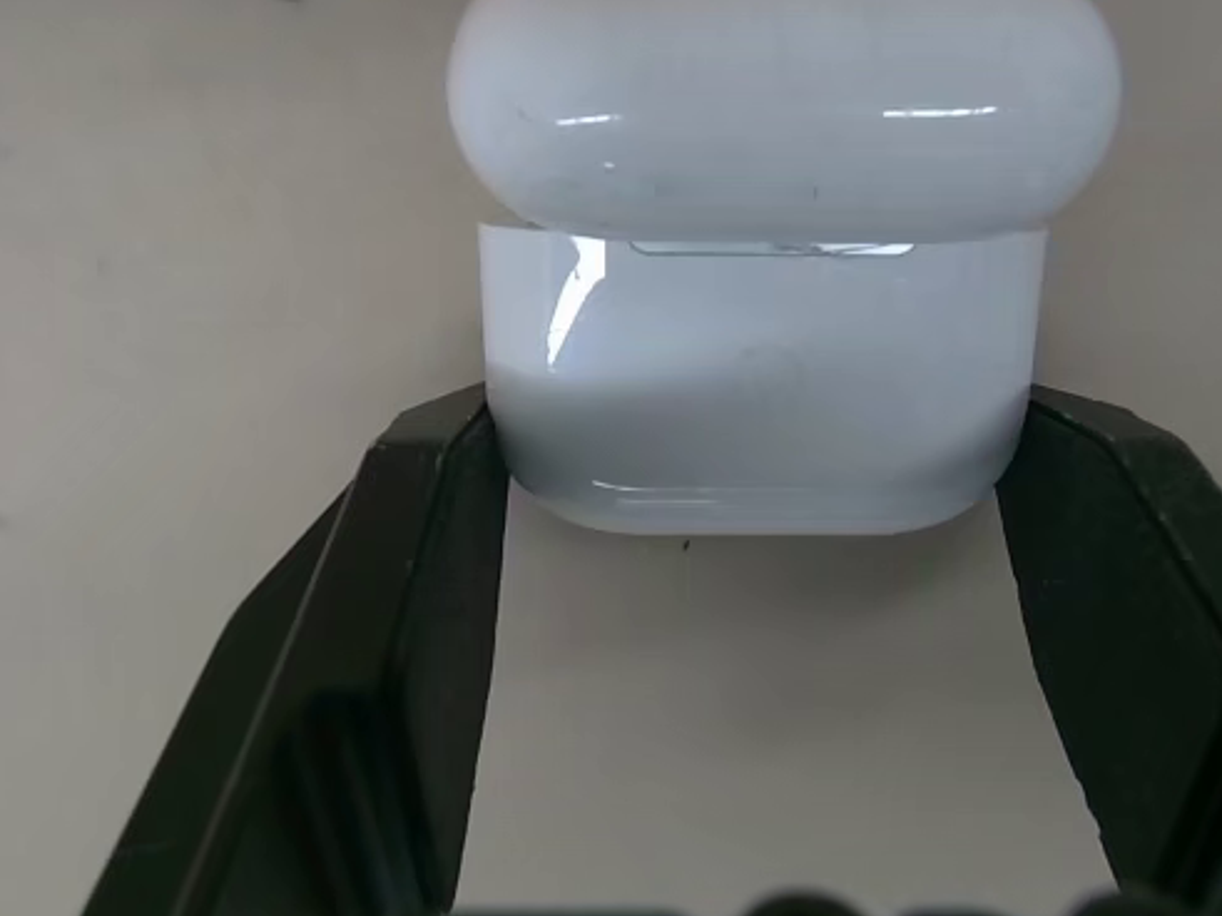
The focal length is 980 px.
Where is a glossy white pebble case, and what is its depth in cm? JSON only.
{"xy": [790, 168], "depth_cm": 7.0}
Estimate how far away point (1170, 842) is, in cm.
6.7
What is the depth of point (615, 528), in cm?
8.8
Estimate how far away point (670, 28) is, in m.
0.069
